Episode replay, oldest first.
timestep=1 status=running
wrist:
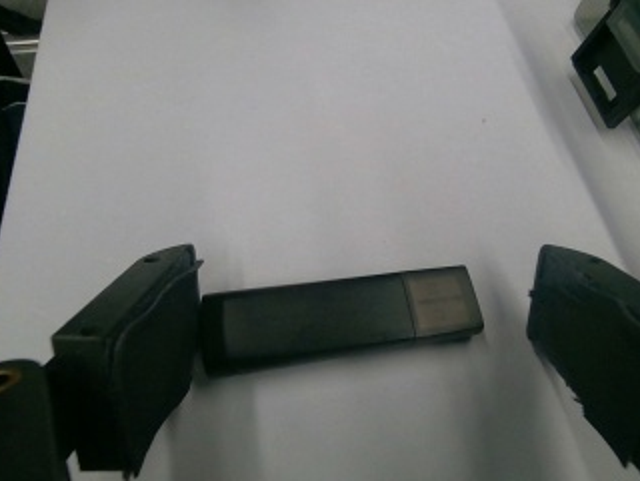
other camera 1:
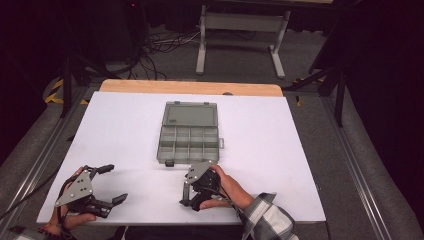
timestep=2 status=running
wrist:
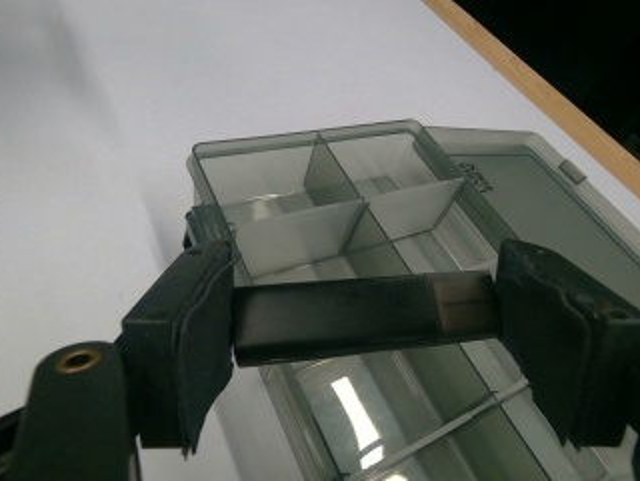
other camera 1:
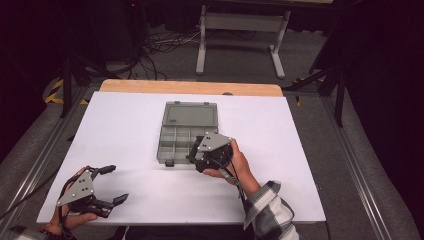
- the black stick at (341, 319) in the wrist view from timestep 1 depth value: 9.4 centimetres.
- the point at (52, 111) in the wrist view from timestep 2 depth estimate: 24.4 centimetres.
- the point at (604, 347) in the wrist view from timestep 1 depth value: 6.8 centimetres.
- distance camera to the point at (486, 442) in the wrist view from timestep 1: 9.1 centimetres.
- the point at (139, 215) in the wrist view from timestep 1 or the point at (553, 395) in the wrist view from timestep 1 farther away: The point at (139, 215) in the wrist view from timestep 1.
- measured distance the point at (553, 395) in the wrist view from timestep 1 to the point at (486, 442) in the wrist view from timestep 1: 1.9 centimetres.
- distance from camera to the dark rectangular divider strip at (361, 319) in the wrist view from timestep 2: 8.4 centimetres.
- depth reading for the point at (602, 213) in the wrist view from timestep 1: 11.4 centimetres.
